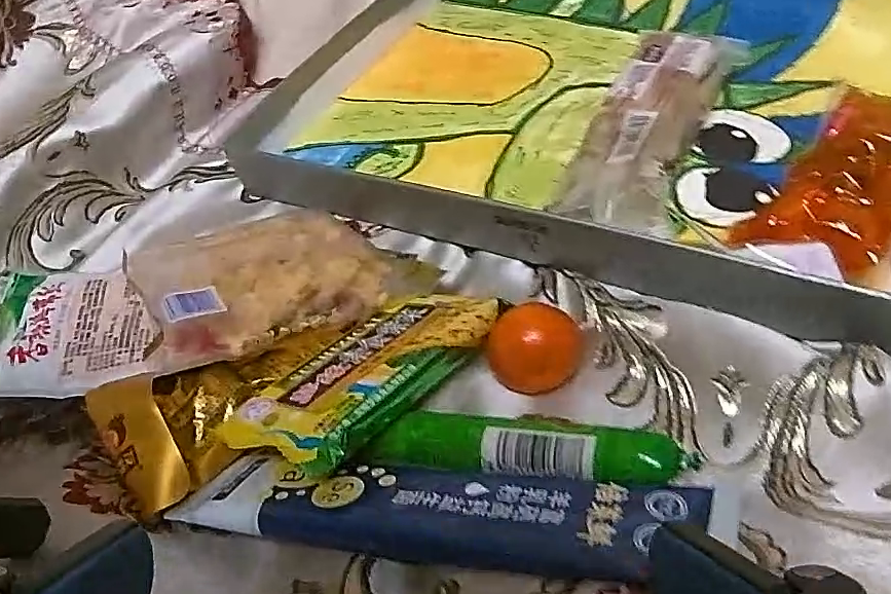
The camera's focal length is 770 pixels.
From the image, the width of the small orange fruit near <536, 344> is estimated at three centimetres.
